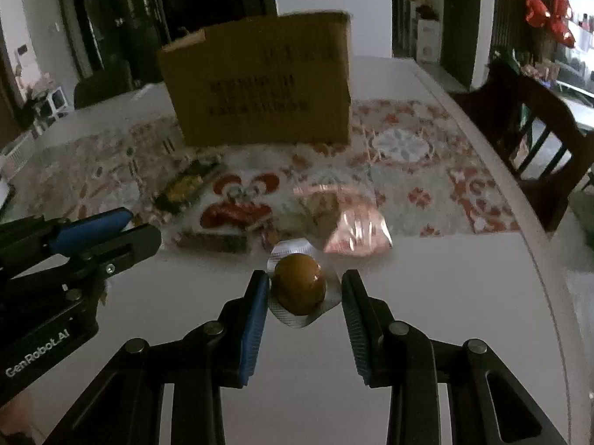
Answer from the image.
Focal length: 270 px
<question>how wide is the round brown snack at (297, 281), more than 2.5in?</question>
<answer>no</answer>
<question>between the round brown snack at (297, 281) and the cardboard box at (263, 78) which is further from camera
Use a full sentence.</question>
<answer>Of the round brown snack at (297, 281) and the cardboard box at (263, 78), the one with the larger depth is the cardboard box.</answer>
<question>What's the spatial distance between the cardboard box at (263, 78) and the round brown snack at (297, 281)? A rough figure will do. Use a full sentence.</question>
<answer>As the crow flies, the cardboard box at (263, 78) to the round brown snack at (297, 281) is 0.24m.</answer>
